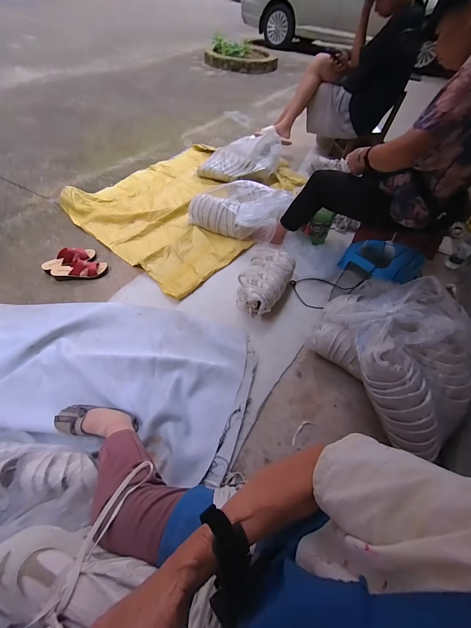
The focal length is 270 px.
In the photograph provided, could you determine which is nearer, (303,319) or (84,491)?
(84,491)

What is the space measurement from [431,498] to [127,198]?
6.117ft

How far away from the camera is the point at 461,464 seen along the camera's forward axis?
0.789 m

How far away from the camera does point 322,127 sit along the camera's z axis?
2.054m

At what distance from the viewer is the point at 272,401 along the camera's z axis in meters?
0.961

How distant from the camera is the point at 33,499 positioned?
1.977 feet

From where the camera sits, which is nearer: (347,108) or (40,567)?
(40,567)

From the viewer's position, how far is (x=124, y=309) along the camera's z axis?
44.51 inches

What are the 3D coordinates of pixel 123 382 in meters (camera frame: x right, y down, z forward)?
(-0.374, 0.230, 0.908)

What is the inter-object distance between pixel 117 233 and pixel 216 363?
944 mm

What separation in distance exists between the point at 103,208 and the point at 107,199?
0.277 ft

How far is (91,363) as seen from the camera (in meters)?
0.913

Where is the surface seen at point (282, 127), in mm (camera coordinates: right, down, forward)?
(363, -1445, 2114)

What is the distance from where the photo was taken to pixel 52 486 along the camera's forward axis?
0.615 meters

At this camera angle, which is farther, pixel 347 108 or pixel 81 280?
pixel 347 108

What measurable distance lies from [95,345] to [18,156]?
74.22 inches

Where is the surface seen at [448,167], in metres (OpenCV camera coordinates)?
(0.696, -0.479, 0.891)

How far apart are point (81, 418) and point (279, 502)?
70.7 cm

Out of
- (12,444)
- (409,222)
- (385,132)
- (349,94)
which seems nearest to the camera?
(12,444)

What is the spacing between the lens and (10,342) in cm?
99.8

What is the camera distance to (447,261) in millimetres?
1536

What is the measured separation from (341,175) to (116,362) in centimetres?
116.4

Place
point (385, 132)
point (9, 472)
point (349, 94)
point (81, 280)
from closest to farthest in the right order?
point (9, 472) → point (81, 280) → point (349, 94) → point (385, 132)
